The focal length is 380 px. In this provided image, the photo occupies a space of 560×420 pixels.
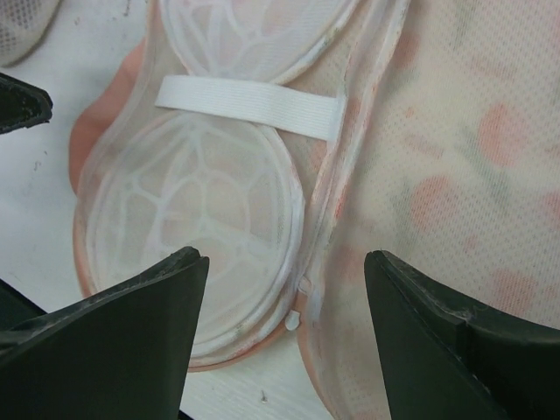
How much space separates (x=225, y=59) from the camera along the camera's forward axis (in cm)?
25.2

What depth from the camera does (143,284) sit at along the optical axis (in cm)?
10.4

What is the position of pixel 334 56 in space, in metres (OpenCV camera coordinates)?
(0.031, -0.087, 0.213)

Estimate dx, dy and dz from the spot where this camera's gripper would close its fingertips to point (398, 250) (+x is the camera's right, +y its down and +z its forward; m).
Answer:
(0.059, 0.003, 0.041)

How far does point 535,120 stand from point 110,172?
0.861 feet

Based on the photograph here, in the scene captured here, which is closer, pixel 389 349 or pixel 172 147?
pixel 389 349

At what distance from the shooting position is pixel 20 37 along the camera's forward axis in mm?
337

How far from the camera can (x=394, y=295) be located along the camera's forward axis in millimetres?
110

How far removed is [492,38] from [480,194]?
77 mm

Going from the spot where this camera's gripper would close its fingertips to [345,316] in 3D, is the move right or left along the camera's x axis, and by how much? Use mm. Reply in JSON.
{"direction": "right", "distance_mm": 33}

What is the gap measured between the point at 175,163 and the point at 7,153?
0.686 ft

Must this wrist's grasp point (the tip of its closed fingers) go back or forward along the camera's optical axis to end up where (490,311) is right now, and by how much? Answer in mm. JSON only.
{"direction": "back", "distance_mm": 66}

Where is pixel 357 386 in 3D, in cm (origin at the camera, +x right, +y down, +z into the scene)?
(4.0, 9.1, 19.4)

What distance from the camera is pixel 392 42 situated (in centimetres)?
19.5

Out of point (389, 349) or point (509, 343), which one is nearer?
point (509, 343)

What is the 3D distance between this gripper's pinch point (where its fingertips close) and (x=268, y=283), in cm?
6.7

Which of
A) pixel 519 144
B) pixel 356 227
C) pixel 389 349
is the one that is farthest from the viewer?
pixel 356 227

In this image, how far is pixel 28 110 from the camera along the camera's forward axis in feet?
0.626

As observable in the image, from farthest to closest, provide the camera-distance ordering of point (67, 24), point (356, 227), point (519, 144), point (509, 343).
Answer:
point (67, 24) > point (356, 227) > point (519, 144) > point (509, 343)

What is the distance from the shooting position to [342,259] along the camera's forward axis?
0.669 ft

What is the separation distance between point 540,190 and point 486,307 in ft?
0.358

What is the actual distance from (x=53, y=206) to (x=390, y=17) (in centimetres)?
29.4

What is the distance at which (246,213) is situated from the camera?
234 mm

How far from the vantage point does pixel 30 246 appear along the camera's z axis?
0.332 m

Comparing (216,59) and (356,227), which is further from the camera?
(216,59)

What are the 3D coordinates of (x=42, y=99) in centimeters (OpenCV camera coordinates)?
(-12.0, -5.6, 19.3)

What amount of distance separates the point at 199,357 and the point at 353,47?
194 mm
